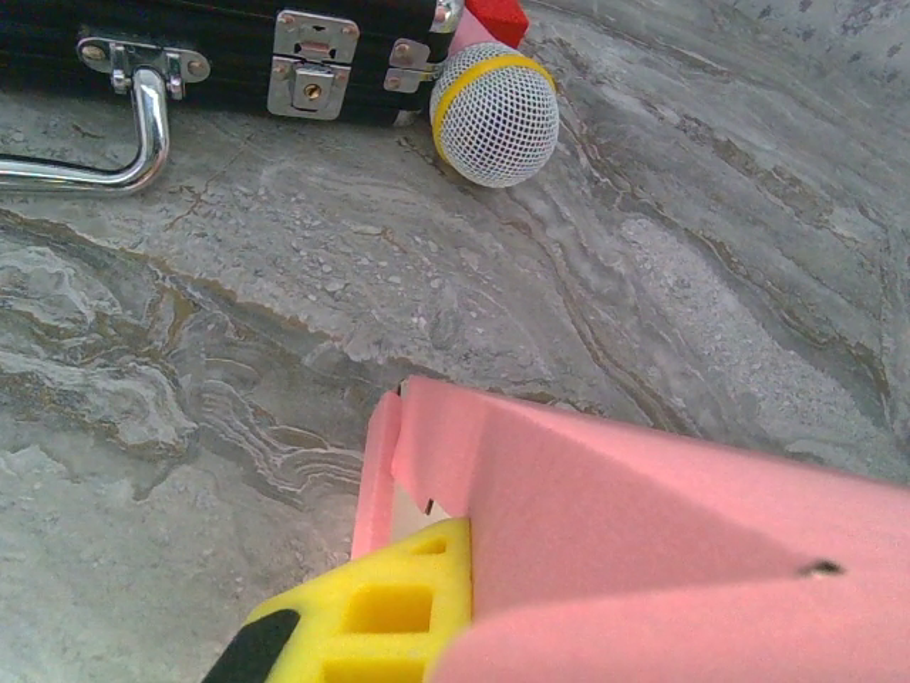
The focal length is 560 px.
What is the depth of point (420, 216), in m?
0.22
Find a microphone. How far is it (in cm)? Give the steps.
Position in the image: (494, 107)
Opposite edges: (441, 75), (550, 156)
Apparent size = sqrt((550 - 441)**2 + (156 - 75)**2) = 136 px
Real size ~ 5.2 cm
Distance = focal length * real size / apparent size = 560 * 5.2 / 136 = 21.4 cm
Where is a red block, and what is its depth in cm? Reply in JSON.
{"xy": [504, 22], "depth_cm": 26.2}
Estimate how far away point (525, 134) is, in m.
0.21
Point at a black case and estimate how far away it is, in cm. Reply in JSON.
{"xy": [279, 57], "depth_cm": 18.4}
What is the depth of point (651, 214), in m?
0.28
